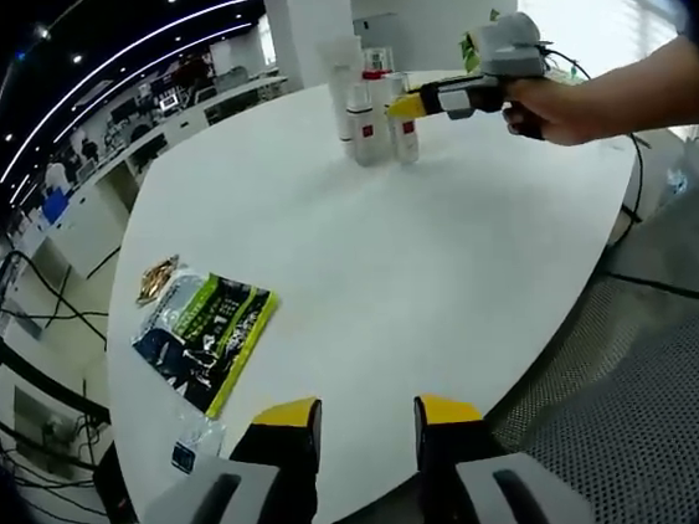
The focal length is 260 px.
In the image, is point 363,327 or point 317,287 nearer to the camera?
point 363,327

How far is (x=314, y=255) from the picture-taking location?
0.245 metres

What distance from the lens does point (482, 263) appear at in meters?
0.208

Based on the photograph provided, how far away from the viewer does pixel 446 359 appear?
159 millimetres

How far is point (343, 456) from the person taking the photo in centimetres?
12.7

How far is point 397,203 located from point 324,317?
15.4cm

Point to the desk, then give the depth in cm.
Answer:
[427,252], 22.6 cm

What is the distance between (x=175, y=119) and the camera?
1.717m

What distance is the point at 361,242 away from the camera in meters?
0.246

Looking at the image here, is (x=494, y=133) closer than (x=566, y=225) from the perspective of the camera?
No

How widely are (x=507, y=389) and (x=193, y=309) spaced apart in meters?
0.275

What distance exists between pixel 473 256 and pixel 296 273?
0.524ft

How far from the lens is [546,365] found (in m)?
0.140

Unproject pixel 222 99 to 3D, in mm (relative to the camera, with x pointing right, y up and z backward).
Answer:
(-1123, 1434, -1786)

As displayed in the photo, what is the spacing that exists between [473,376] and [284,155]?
0.428 meters

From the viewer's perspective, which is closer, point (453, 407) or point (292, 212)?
point (453, 407)

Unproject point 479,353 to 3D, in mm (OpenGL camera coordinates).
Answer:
(90, -62, -157)

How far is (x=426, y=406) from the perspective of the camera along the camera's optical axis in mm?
90
